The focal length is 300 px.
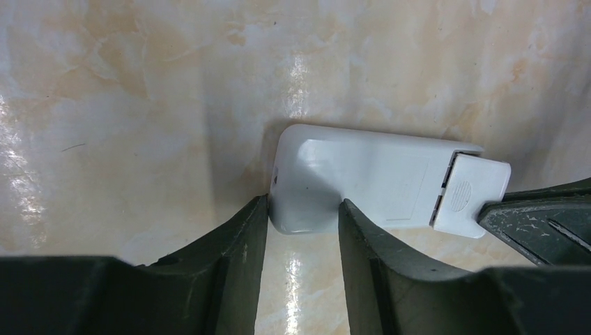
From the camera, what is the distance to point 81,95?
0.359 feet

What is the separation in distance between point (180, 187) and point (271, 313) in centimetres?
9.8

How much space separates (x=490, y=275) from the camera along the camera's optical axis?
0.116ft

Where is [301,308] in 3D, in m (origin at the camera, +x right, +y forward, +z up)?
(0.001, 0.188, -0.088)

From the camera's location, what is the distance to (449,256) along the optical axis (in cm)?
23.2

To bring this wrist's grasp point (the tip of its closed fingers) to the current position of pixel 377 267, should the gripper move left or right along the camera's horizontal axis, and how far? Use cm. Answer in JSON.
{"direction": "right", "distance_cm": 2.0}

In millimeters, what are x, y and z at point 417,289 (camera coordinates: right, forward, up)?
(18, 45, -18)

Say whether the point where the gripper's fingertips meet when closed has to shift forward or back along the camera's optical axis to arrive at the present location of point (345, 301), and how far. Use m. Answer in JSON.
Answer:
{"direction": "back", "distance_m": 0.042}

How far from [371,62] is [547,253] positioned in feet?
0.50

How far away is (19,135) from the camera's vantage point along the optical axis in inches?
4.18

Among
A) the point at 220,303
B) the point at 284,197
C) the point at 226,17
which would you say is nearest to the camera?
the point at 220,303

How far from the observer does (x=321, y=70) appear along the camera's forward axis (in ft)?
0.47

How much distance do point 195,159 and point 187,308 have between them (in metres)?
0.09

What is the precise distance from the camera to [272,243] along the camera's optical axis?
16.4 centimetres

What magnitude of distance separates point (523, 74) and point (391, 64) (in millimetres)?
110

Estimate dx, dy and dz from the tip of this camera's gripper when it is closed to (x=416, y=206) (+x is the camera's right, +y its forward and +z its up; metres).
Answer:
(0.067, 0.023, -0.003)

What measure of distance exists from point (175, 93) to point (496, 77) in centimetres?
19.0

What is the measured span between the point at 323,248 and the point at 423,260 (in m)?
0.10

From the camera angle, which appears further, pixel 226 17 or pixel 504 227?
pixel 504 227

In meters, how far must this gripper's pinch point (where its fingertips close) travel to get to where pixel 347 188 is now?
0.03

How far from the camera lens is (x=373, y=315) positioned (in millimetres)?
71

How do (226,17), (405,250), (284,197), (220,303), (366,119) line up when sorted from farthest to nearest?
(366,119), (284,197), (226,17), (405,250), (220,303)

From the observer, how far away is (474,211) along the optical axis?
17.9 cm

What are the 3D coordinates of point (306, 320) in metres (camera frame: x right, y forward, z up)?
(0.004, 0.194, -0.099)

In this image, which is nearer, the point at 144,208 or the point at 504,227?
the point at 144,208

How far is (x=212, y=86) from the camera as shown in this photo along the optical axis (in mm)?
126
